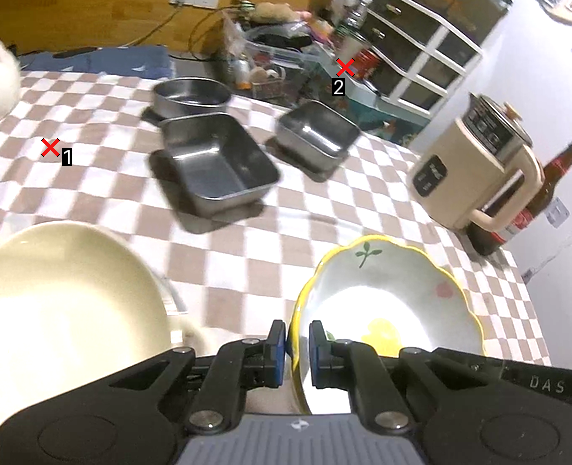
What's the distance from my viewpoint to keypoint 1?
12.0 inches

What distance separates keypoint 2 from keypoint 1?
30.0 inches

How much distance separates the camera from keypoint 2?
31.4 inches

